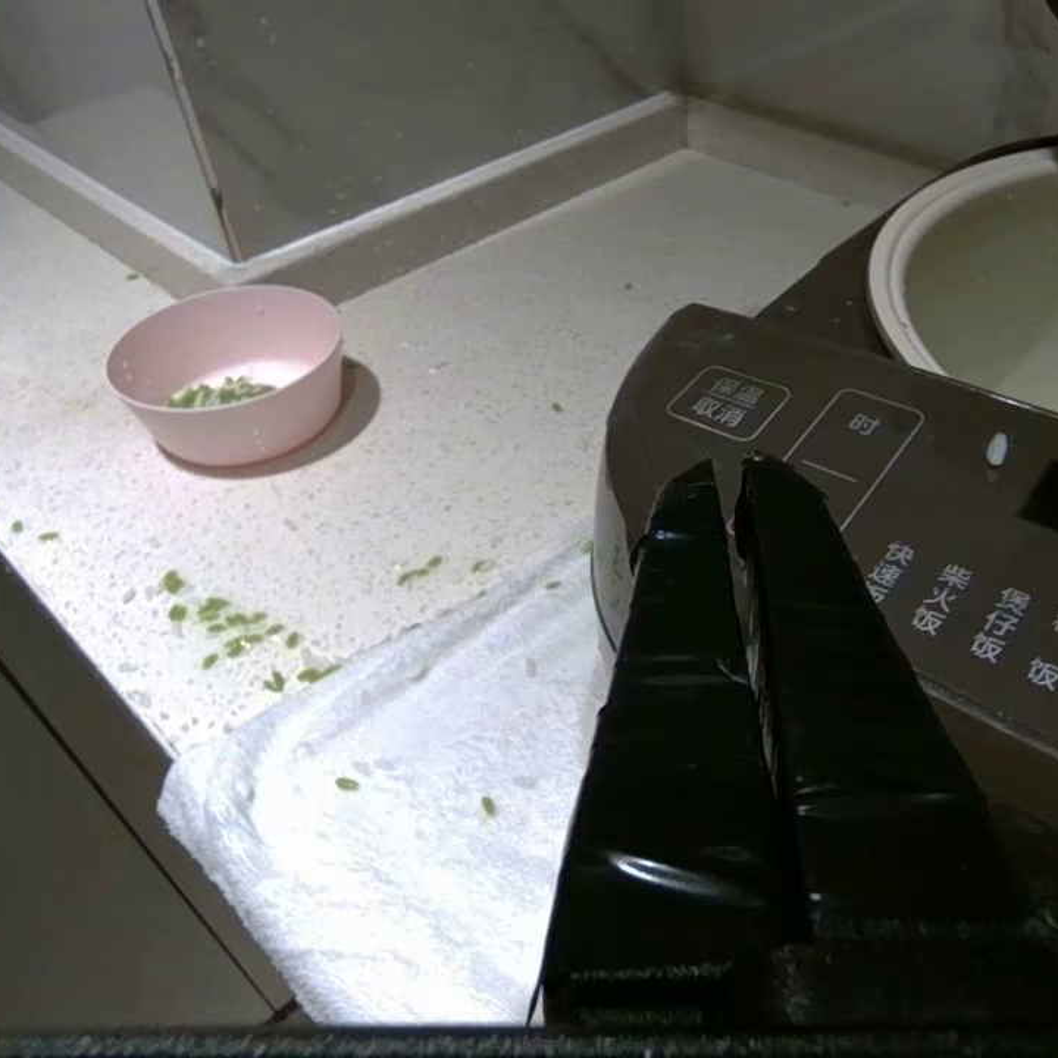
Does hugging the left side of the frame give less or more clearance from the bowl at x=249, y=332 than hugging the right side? Less
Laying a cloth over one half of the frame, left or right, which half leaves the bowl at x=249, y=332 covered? Left
